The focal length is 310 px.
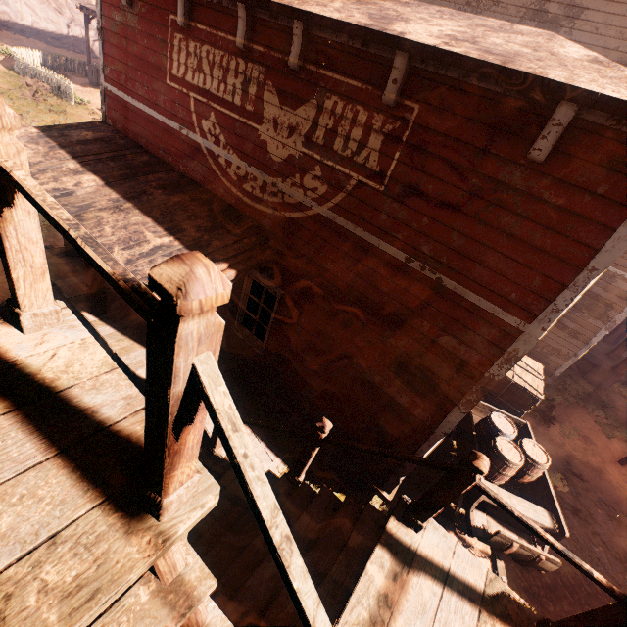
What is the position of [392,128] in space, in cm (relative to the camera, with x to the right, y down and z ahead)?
(98, -230, 391)

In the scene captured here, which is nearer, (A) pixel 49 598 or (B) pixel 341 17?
(A) pixel 49 598

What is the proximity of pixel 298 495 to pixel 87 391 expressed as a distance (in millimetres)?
2960

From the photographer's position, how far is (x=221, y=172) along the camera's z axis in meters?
5.86

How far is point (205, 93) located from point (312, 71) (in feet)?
7.66

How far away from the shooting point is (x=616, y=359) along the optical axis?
1460 cm

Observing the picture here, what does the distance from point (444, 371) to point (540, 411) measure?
8805mm

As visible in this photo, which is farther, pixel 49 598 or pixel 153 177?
pixel 153 177

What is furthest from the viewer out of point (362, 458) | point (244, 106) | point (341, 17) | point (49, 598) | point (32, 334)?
point (362, 458)

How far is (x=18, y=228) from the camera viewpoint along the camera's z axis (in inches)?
58.9

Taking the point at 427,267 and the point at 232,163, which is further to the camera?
the point at 232,163

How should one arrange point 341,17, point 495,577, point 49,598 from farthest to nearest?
point 341,17 → point 495,577 → point 49,598

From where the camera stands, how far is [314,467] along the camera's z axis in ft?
22.3

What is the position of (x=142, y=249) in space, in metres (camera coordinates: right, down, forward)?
(-2.53, -0.95, 4.64)

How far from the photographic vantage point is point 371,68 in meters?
3.84

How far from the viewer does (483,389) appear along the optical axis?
421 centimetres

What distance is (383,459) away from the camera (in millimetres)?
5652

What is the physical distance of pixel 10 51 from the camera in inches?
774

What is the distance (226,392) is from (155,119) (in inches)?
303

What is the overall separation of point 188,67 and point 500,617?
8.51 m

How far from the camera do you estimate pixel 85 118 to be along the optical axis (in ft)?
51.2

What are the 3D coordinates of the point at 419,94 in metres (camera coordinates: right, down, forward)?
(1.23, -2.53, 3.62)

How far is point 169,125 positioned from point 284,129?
3.03 meters
